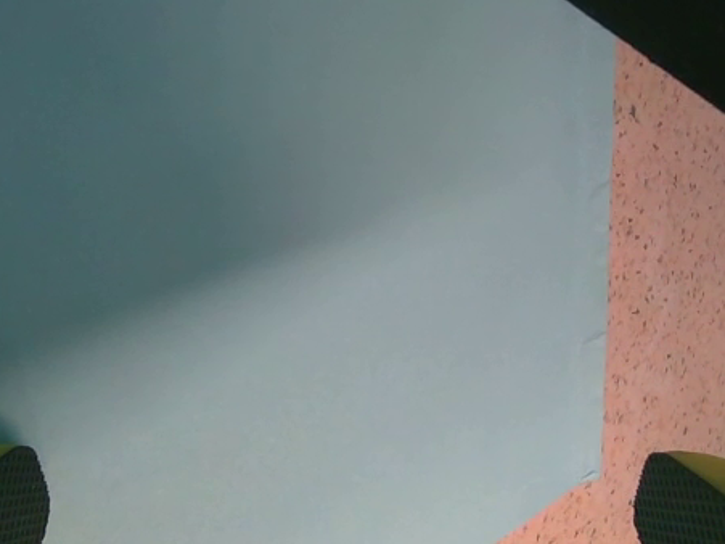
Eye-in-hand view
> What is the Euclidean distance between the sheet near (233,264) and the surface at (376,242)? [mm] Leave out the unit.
35
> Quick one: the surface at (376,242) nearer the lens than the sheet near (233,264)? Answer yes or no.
no
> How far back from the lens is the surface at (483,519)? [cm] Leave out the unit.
17.8
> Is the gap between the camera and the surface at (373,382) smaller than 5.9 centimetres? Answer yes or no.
no
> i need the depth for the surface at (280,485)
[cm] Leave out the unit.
12.7
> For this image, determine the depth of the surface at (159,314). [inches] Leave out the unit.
4.1
